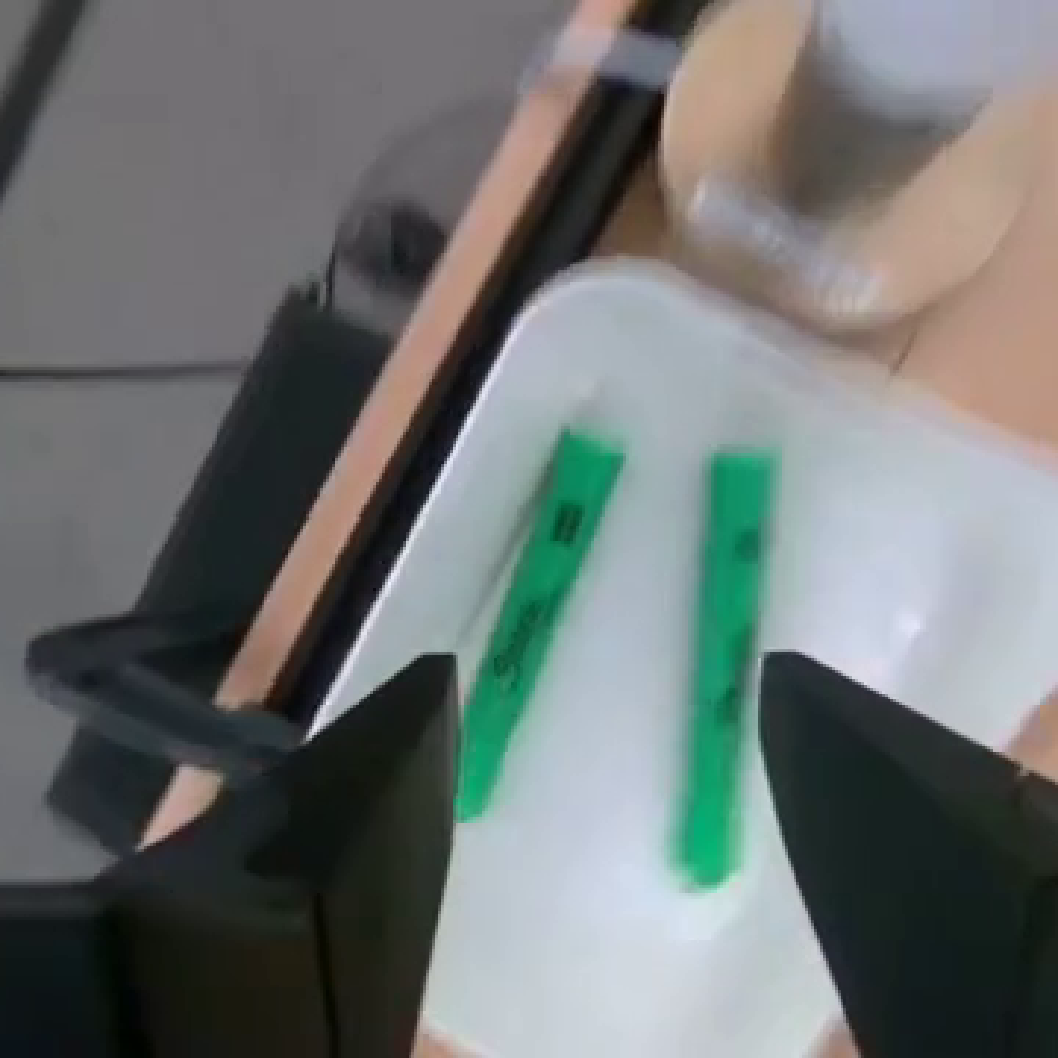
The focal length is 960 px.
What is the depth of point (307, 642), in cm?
28.3
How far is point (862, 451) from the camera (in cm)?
25.4
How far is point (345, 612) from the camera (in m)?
0.28
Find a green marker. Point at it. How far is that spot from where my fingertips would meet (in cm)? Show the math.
Where the fingertips would meet: at (619, 704), depth ≈ 11.0 cm
Green marker: at (586, 468), depth ≈ 25.8 cm
Ahead = object depth - fingertip depth = 25.8 - 11.0 = 14.8 cm
Right of the fingertips ≈ 0.5 cm
Down from the fingertips ≈ -3.8 cm
Distance = √(ahead² + right² + down²) = √(14.8² + 0.5² + (-3.8)²) = 15.3 cm
